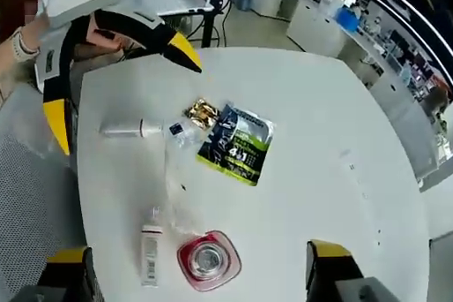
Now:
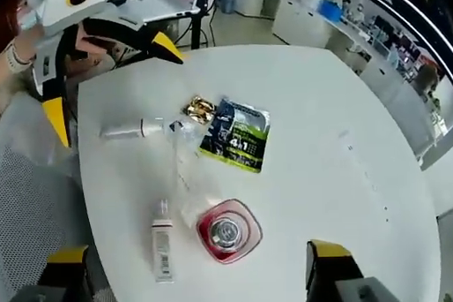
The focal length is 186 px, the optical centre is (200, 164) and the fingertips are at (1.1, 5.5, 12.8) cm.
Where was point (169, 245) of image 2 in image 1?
[156, 251]
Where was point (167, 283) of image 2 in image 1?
[152, 287]
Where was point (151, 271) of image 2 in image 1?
[138, 275]
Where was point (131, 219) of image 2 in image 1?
[124, 222]
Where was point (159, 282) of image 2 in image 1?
[144, 285]
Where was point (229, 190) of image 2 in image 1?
[222, 201]
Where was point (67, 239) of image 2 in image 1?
[61, 236]
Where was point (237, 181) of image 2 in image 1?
[231, 194]
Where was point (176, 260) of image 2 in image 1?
[162, 267]
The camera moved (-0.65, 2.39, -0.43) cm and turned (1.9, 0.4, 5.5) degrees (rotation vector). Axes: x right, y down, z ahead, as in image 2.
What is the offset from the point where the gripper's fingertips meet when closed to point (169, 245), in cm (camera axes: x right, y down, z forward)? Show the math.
Match in image 1: (156, 251)
Lens distortion: too large to triangulate
Depth ≈ 22.5 cm
Right of the camera ≈ -4.1 cm
Down from the camera ≈ 10.6 cm
Offset = (right, down, depth) - fingertips = (-4.1, 10.6, 22.5) - (1.1, 5.5, 12.8) = (-5.2, 5.1, 9.7) cm
Is that point where the fingertips would close? no
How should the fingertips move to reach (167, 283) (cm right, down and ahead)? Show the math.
Match in image 1: (152, 287)
Lens distortion: too large to triangulate
Depth ≈ 20.4 cm
Right of the camera ≈ -4.2 cm
Down from the camera ≈ 15.4 cm
Offset = (right, down, depth) - fingertips = (-4.2, 15.4, 20.4) - (1.1, 5.5, 12.8) = (-5.3, 9.9, 7.6) cm
Is that point where the fingertips would close? no
